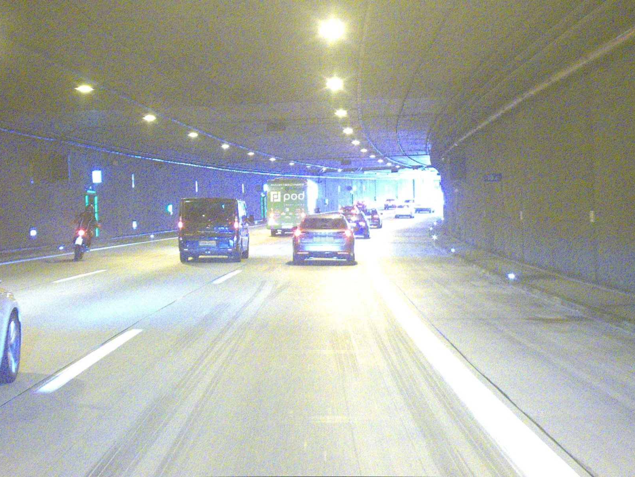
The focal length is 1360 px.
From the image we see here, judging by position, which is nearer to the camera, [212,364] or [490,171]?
[212,364]

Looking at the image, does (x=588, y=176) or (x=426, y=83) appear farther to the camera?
(x=426, y=83)

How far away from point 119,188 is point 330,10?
40163mm

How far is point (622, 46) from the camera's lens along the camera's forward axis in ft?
69.5

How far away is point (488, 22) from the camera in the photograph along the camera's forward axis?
26.7 metres

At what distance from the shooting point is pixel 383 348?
15.3 meters

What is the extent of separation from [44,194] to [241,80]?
1497 centimetres

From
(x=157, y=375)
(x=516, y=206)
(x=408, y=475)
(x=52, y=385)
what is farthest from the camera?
(x=516, y=206)

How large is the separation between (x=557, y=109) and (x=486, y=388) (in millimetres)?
19144

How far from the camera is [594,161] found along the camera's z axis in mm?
25545

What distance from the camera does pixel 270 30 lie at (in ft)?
88.1

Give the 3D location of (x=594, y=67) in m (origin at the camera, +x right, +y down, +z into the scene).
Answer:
(4.84, -2.95, 23.75)

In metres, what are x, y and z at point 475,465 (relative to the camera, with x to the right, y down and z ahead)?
(0.96, 1.37, 8.30)

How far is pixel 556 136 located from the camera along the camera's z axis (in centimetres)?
3049

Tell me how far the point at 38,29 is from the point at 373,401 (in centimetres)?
1655

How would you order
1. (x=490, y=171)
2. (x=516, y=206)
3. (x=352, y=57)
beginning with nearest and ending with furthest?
1. (x=352, y=57)
2. (x=516, y=206)
3. (x=490, y=171)

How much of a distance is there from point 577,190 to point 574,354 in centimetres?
1352

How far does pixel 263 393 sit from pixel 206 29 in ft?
52.3

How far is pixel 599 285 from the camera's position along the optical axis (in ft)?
83.1

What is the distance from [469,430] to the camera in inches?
381

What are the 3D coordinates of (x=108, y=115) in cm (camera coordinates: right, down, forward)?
(-752, -439, 4888)

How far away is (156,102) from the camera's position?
43215mm
